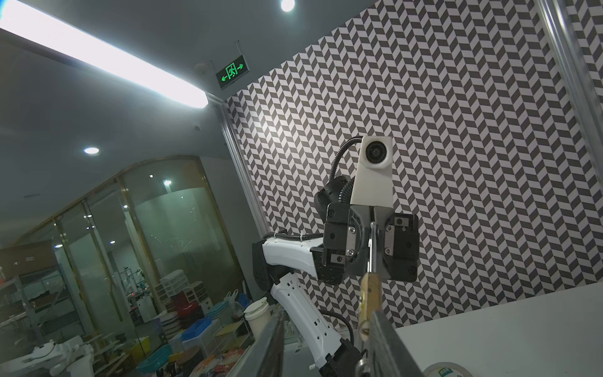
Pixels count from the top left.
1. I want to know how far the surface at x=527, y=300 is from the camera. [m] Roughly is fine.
The camera is 0.53 m from the surface at x=527, y=300.
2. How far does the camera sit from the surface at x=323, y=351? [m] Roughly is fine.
Approximately 0.42 m.
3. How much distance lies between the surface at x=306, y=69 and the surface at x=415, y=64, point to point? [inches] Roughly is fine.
Estimated: 13 in.
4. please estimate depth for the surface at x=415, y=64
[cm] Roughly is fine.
It's roughly 63 cm from the lens.
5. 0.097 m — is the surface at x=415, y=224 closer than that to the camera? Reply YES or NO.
NO
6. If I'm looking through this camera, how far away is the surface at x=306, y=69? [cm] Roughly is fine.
About 71 cm from the camera.
